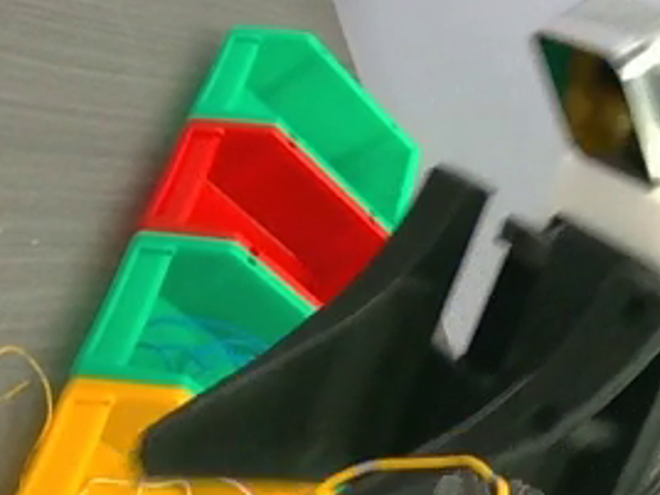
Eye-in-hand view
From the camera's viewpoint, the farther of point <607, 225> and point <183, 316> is point <183, 316>.
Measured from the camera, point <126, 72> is 769 mm away.
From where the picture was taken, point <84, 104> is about 724 mm away.
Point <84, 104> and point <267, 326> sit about 196 mm from each other.
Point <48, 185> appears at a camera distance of 672 mm.
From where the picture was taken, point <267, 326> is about 693 mm away.
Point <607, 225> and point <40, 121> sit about 506 mm from each other.
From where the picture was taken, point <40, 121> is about 689 mm away.
